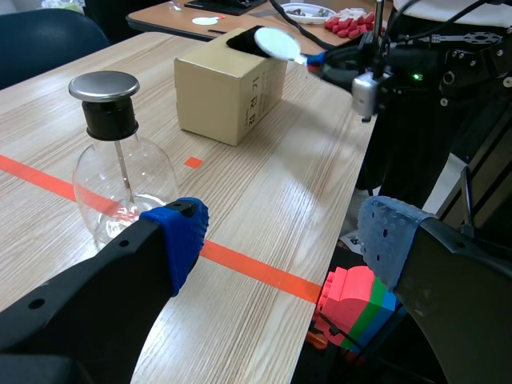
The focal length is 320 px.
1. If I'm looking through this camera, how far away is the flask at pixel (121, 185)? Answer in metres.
0.265 m
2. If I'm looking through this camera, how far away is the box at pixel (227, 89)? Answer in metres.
0.399 m
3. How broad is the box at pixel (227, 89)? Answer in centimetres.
14.8 cm
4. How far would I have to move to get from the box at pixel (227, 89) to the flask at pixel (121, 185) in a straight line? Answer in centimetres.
20.0 cm
